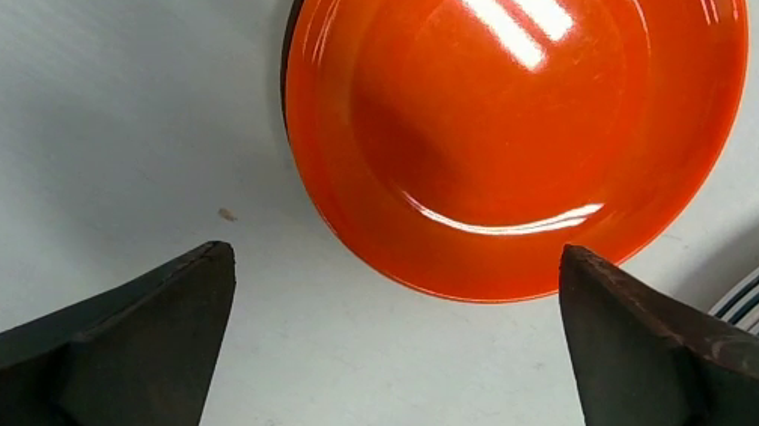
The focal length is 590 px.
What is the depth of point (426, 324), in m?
0.249
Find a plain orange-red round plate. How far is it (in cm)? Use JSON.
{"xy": [518, 41], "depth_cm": 19.4}
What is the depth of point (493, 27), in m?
0.191
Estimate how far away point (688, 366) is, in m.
0.078
